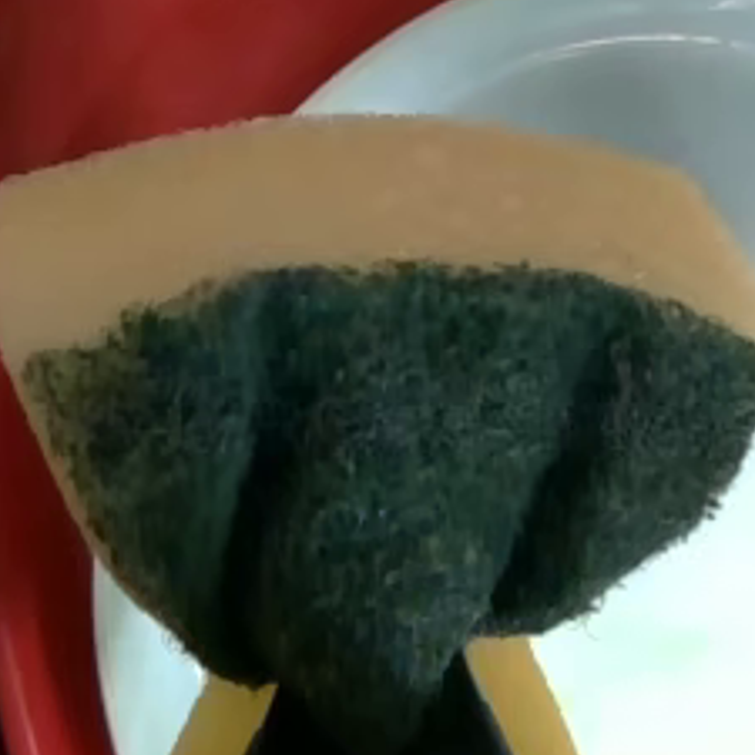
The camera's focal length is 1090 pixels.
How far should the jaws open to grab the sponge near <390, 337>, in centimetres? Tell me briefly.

The width of the sponge near <390, 337> is 4.5 centimetres.

